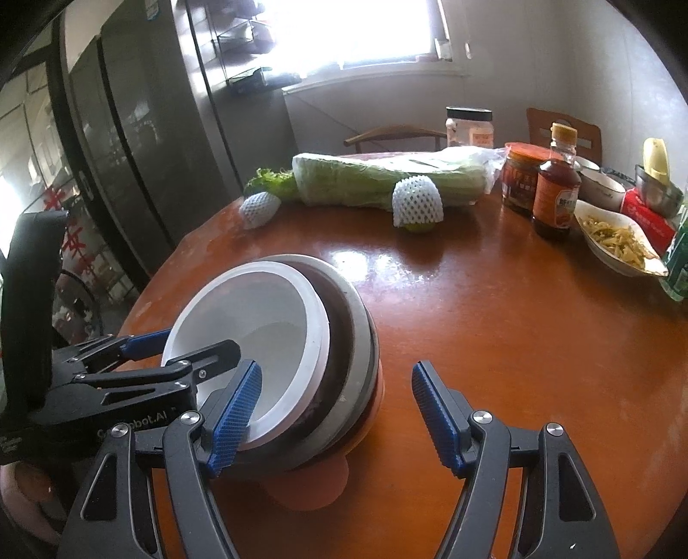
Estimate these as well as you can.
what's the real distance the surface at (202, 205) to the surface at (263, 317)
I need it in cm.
Roughly 93.1 centimeters.
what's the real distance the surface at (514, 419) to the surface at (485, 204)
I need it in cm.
Roughly 32.4 centimeters.
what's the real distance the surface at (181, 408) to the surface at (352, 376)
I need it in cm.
Roughly 8.0 centimeters.
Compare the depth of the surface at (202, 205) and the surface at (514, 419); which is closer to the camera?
The surface at (514, 419).
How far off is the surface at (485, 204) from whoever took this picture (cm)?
Roughly 34.9 centimeters.
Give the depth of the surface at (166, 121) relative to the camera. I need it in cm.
Roughly 64.3 centimeters.
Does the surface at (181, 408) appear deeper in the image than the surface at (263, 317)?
Nope.
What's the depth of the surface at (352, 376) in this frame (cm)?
Roughly 11.5 centimeters.
